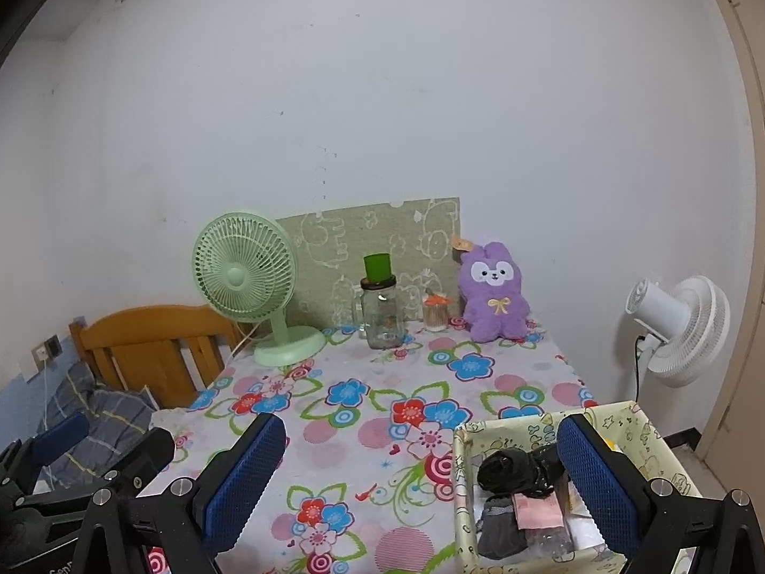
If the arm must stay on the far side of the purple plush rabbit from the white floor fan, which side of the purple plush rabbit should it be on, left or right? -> left
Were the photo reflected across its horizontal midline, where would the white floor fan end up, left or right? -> right
